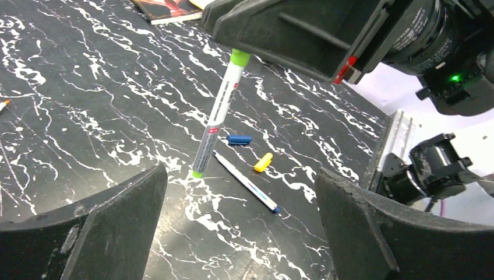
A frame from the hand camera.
Is the claim 'the blue cap located at 239,139 is nearer the camera than the thin white green-ended pen located at 217,119' false?
Answer: yes
If the screen darkens row by row starting at the top, which of the green plastic cap located at 239,57 or the orange-yellow cap located at 263,163 goes dark first?
Answer: the green plastic cap
